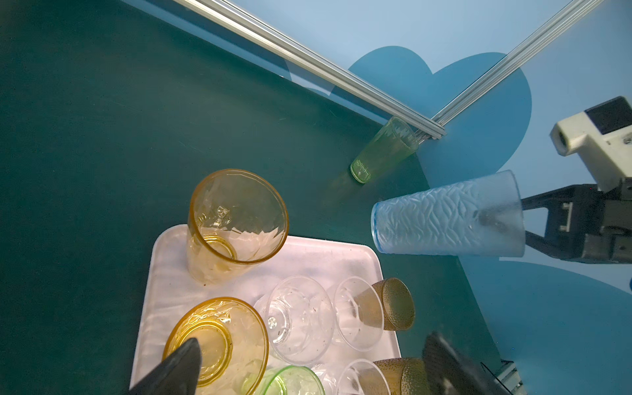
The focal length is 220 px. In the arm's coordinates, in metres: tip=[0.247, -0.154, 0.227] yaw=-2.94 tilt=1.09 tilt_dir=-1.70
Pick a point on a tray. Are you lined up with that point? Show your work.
Tray: pixel (328, 261)
Where the gripper would land if lowered vertically: (208, 352)
Error right in the image ≈ 0.168 m
Error up in the image ≈ 0.129 m
Image right, in the arm's axes = (cos(yaw), sin(yaw)) = (cos(-2.94), sin(-2.94)) = (-0.980, -0.200)
Image up, in the arm's axes = (-sin(yaw), cos(yaw)) = (0.200, -0.980)
Move = error right × image right + error up × image up = 0.168 × (-0.980, -0.200) + 0.129 × (0.200, -0.980) = (-0.139, -0.160) m
New position = tip + move = (0.247, -0.154) + (-0.139, -0.160) = (0.108, -0.314) m
Length of the move = √((-0.139)² + (-0.160)²) = 0.212 m
Lined up (within 0.02 m)? 0.212 ≥ 0.02, so no
